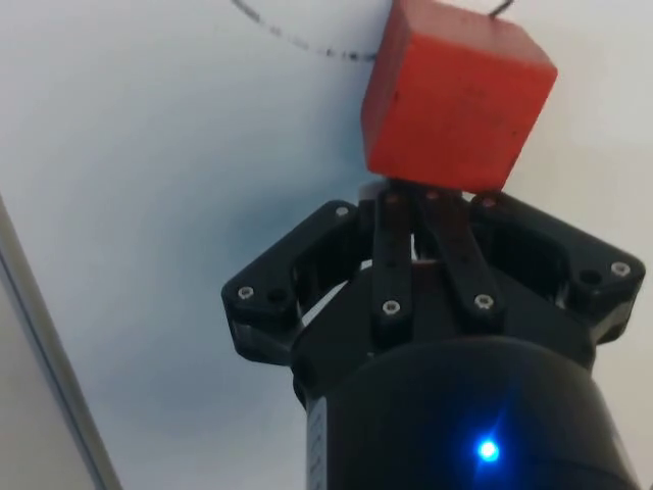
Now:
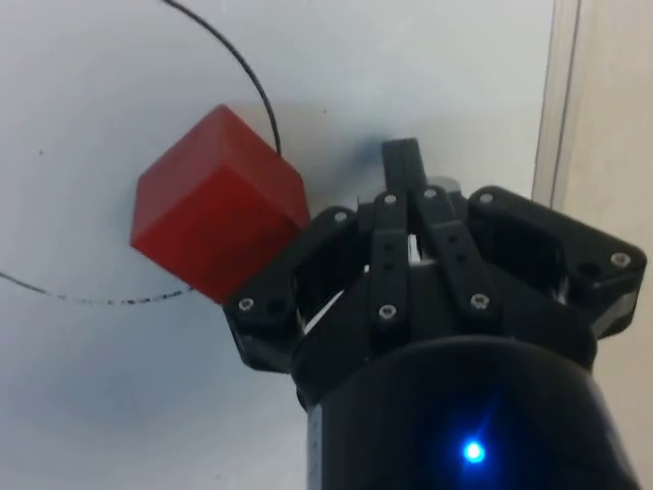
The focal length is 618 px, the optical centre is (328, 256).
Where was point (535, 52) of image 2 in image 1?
out of view
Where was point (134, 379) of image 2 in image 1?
[319, 182]
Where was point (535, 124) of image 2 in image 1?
out of view
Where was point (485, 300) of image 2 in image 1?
moved
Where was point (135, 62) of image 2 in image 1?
out of view
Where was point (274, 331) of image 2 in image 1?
moved
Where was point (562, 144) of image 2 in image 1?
out of view
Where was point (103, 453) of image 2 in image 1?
hidden
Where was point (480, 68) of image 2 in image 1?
out of view
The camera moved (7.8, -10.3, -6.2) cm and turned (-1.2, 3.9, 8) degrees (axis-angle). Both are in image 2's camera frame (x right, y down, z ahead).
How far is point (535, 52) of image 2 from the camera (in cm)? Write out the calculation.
In image 1: out of view, so can't triangulate
Depth ~ 25.3 cm
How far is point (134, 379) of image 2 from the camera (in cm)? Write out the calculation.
In image 1: (319, 182)
Lens distortion: small
With the camera's turn undone = (319, 182) rotated by (1.2, -3.9, -8) degrees = (266, 173)
Shift in y = 173 - 379 = -206 px
Pixels from centre = 173 - 256 = -83 px
Depth = (focal length * move down - pixels from centre * move ahead) / shift = (618 * (-10.3) - (-83) * (-6.2)) / (-206) = (-6365.4 - 514.6) / (-206) = -6880 / (-206) = 33.4 cm
